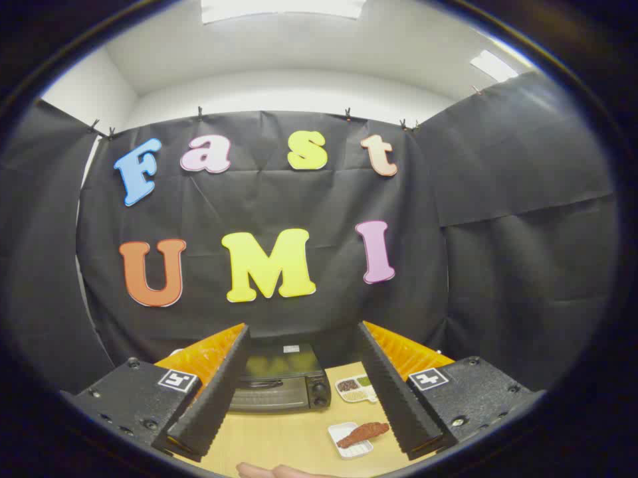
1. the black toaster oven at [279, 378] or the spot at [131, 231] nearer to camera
The nearer to the camera, of the black toaster oven at [279, 378] and the spot at [131, 231], is the black toaster oven at [279, 378].
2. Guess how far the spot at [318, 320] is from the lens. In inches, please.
From where the picture was taken, the spot at [318, 320] is about 31.2 in away.
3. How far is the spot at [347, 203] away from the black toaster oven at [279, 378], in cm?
The distance separating the spot at [347, 203] and the black toaster oven at [279, 378] is roughly 80.7 cm.
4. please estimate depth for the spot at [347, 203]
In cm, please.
Looking through the camera, the spot at [347, 203] is about 93.3 cm away.
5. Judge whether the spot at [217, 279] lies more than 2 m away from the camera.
No.
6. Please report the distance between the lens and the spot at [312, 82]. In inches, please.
The spot at [312, 82] has a depth from the camera of 39.2 in.
